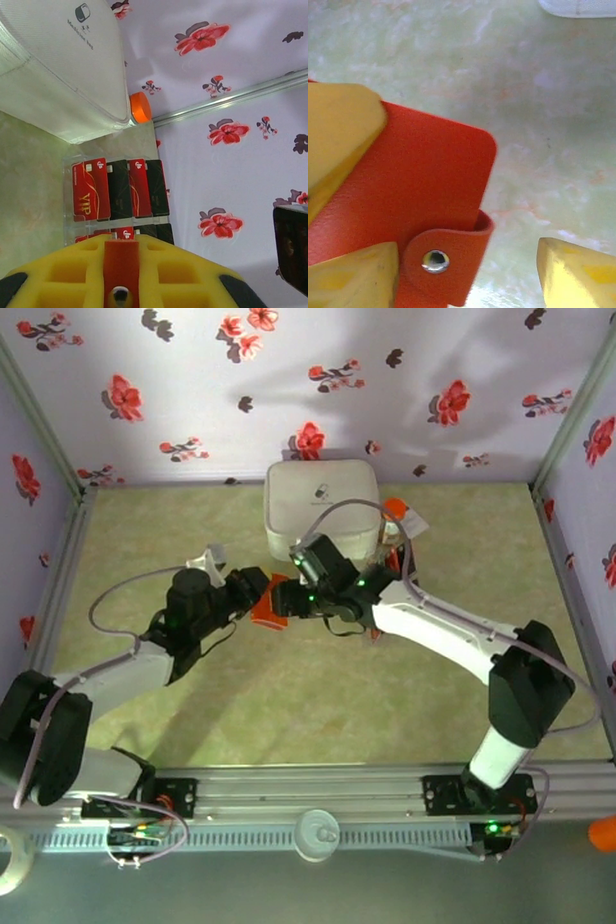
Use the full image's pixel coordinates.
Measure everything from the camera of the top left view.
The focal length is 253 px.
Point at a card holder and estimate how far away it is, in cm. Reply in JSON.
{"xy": [118, 222], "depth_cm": 35.0}
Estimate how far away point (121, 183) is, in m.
0.370
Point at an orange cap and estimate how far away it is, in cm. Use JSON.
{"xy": [139, 107], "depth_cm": 40.8}
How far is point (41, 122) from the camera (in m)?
0.318
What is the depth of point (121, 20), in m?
0.505
